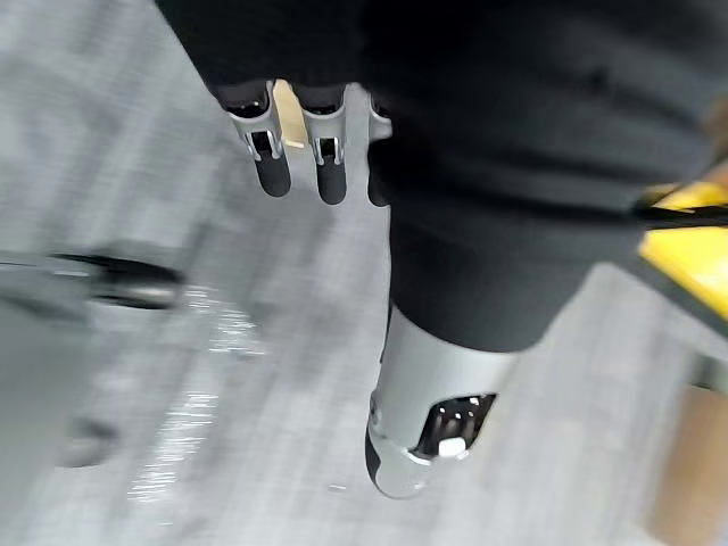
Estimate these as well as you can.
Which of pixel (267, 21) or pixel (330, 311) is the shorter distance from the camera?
pixel (267, 21)
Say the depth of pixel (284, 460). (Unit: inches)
23.9 inches
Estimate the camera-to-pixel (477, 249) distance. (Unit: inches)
2.5 inches
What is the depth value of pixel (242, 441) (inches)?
22.7 inches
